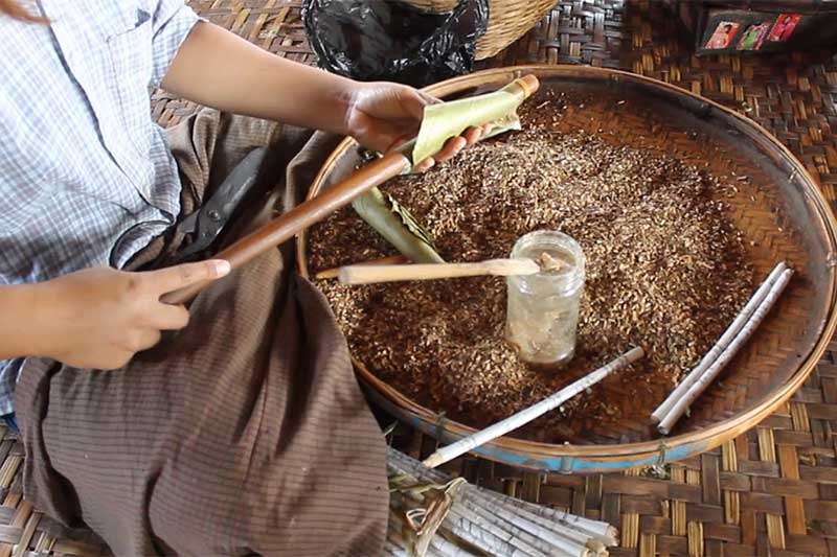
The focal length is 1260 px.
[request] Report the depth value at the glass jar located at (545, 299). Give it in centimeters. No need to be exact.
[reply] 101
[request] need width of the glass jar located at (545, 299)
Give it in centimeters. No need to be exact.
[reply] 6
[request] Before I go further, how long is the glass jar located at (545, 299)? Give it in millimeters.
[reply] 110
